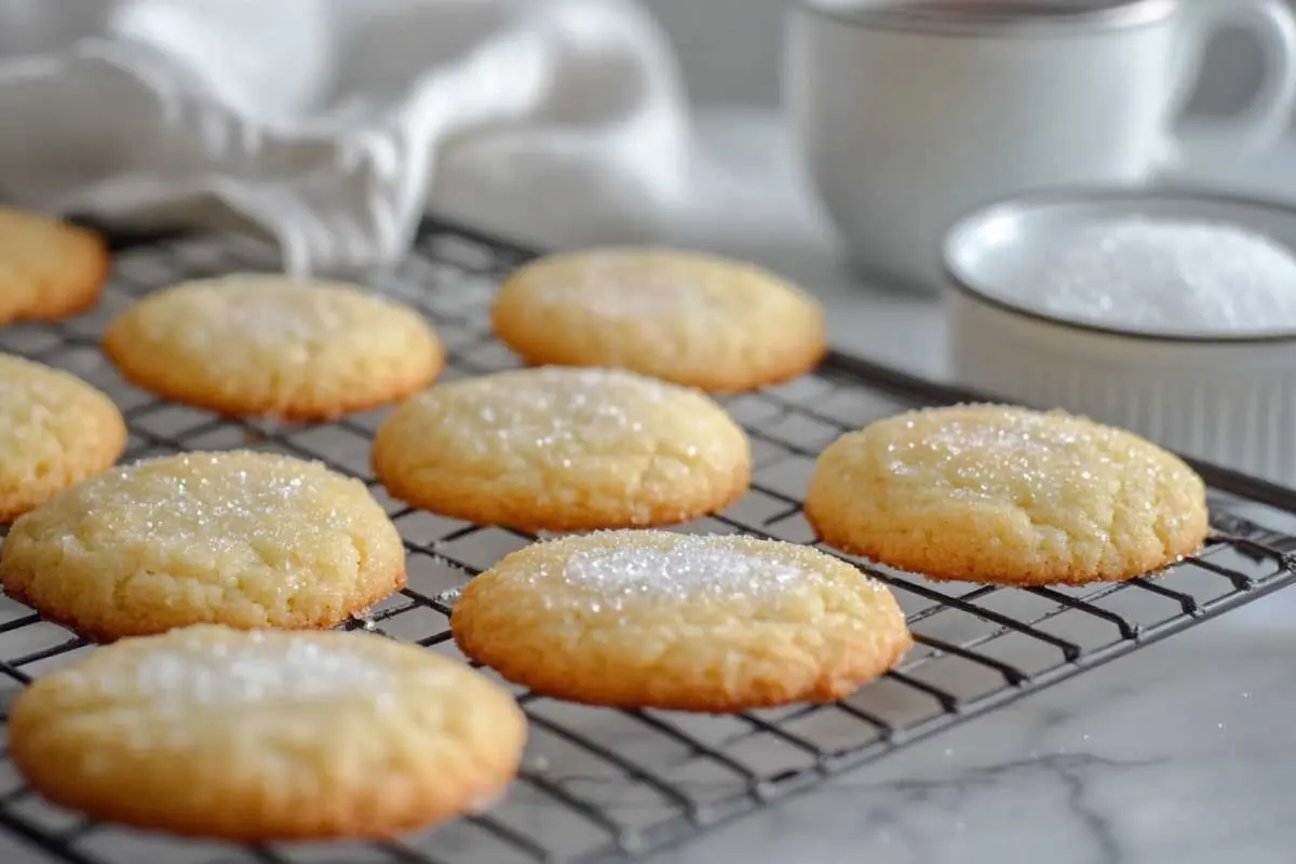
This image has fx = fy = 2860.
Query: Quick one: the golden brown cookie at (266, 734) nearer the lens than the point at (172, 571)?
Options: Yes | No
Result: Yes
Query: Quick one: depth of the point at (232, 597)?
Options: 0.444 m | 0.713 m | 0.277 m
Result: 0.444 m
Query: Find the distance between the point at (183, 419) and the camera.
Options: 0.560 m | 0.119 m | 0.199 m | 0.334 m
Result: 0.560 m
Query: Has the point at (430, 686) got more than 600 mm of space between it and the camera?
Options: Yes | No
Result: No
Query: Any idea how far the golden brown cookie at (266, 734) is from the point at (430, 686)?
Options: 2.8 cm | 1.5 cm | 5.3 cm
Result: 2.8 cm
